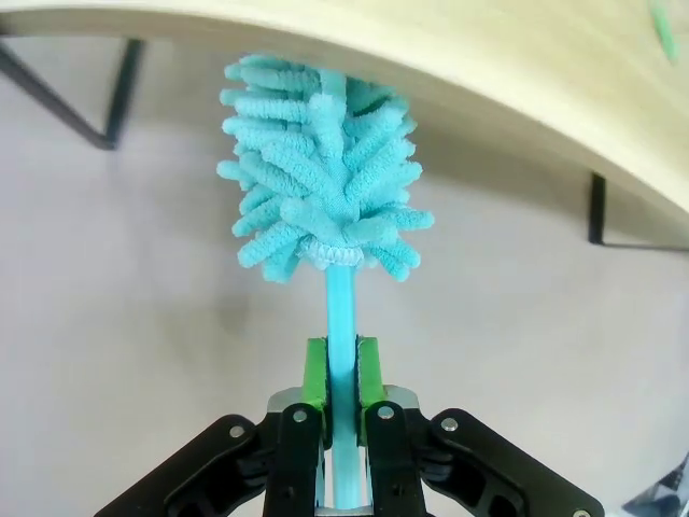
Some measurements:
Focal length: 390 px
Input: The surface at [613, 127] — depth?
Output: About 102 millimeters
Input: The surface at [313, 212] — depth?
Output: About 118 millimeters
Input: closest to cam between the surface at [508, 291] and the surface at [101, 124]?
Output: The surface at [101, 124]
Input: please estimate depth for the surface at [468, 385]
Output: About 291 millimeters
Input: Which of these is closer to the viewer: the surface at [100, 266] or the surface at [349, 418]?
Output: The surface at [349, 418]
